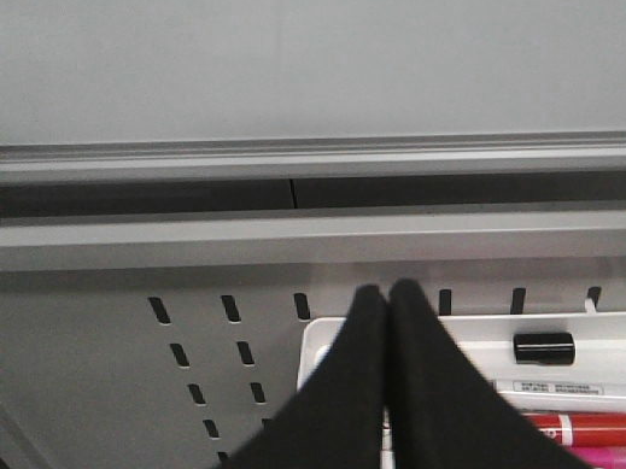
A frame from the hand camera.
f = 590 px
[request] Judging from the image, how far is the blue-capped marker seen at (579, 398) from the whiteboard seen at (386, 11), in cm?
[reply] 23 centimeters
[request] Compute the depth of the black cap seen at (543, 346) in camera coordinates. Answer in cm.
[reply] 35 centimeters
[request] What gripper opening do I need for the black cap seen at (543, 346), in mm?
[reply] 19 millimeters
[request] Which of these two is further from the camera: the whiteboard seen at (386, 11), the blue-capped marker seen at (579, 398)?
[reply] the blue-capped marker
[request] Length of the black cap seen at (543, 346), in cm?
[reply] 4 centimeters
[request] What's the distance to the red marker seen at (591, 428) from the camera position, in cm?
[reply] 32 centimeters
